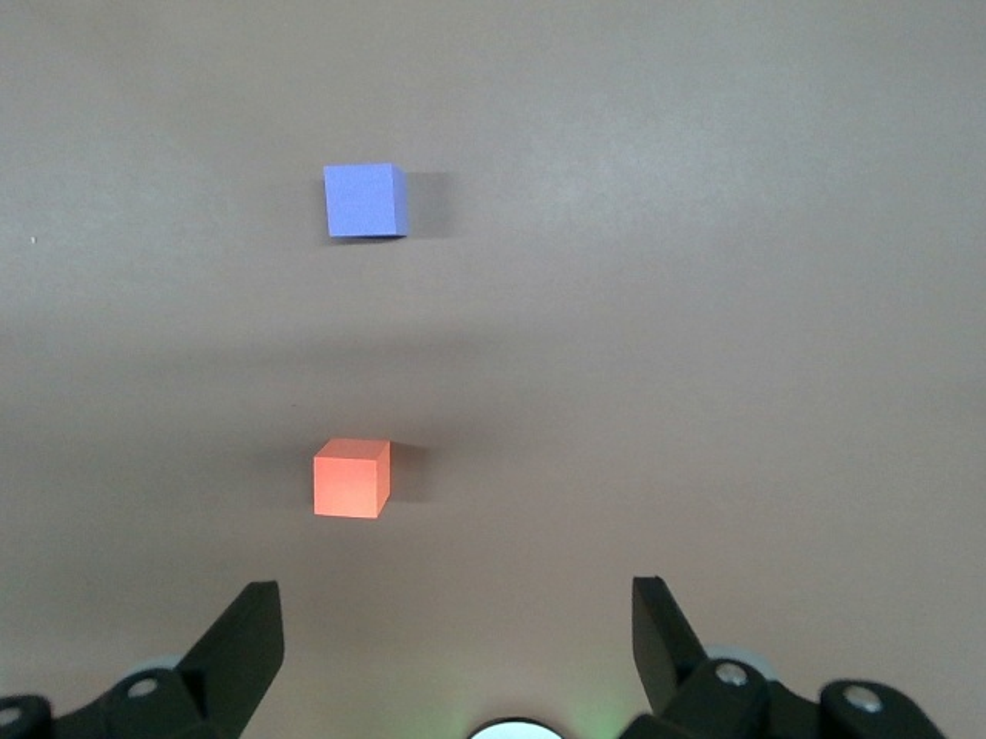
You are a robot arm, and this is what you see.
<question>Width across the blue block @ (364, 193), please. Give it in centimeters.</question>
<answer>~6.9cm</answer>
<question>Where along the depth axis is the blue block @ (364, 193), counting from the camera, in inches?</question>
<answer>~20.3in</answer>
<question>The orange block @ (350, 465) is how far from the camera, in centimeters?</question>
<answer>~57.1cm</answer>
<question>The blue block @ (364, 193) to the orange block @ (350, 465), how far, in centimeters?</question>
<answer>~25.2cm</answer>
